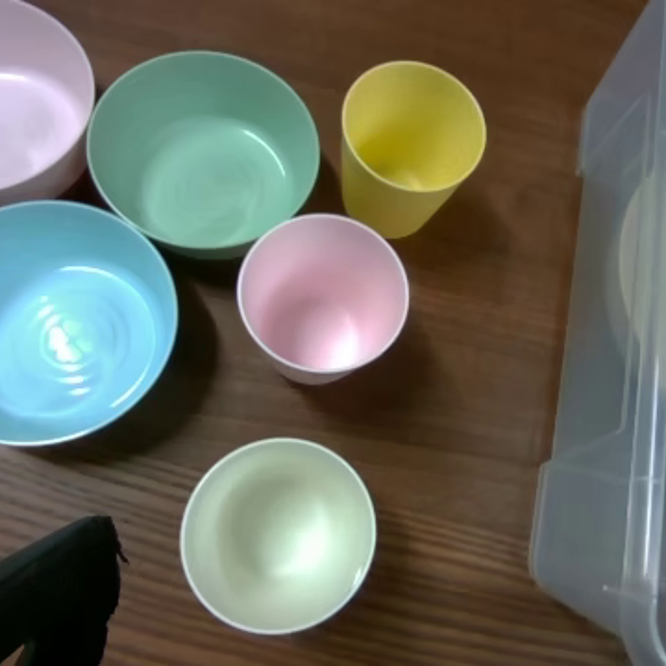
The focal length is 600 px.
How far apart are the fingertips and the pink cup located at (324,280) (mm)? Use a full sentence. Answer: The gap from the gripper tips to the pink cup located at (324,280) is around 251 mm.
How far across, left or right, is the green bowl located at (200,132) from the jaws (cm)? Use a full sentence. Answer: The left/right displacement of the green bowl located at (200,132) relative to the tool tip is 12.9 cm to the left.
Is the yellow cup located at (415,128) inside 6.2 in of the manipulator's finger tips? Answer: nope
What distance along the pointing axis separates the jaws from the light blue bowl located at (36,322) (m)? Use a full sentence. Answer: The forward offset of the light blue bowl located at (36,322) from the gripper's fingertips along the gripper's axis is 0.215 m.
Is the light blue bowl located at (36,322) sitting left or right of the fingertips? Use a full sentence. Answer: Horizontally, the light blue bowl located at (36,322) is offset from the gripper to the left.
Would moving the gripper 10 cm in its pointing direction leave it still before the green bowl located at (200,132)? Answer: yep
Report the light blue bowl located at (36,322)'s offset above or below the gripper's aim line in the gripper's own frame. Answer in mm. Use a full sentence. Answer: The up/down move of the end effector in its own frame that lines it up with the light blue bowl located at (36,322) is 61 mm down.
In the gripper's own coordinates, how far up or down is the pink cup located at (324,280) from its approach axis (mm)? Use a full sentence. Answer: The gripper's vertical error to the pink cup located at (324,280), expressed in its own frame, is 47 mm down.
